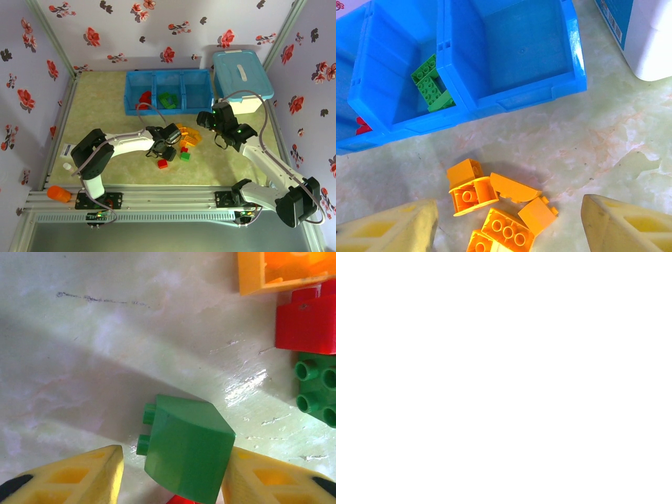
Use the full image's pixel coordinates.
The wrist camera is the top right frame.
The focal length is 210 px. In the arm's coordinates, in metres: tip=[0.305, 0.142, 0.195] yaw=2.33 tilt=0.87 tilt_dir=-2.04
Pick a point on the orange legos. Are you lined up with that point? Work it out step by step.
Orange legos: pixel (501, 226)
Where the gripper would land if lowered straight down: (563, 205)
Gap right in the image: about -0.074 m
Gap up in the image: about -0.022 m
Image right, in the arm's axes = (cos(yaw), sin(yaw)) = (cos(2.33), sin(2.33)) = (-0.688, 0.725)
Image up, in the arm's axes = (-sin(yaw), cos(yaw)) = (-0.725, -0.688)
Move = gap right * image right + gap up * image up = -0.074 * (-0.688, 0.725) + (-0.022) * (-0.725, -0.688) = (0.067, -0.039) m
New position = tip + move = (0.305, 0.142) + (0.067, -0.039) = (0.372, 0.103) m
Distance to move = sqrt(0.067^2 + (-0.039)^2) = 0.078 m
Lined up (within 0.02 m)? 0.078 >= 0.02, so no
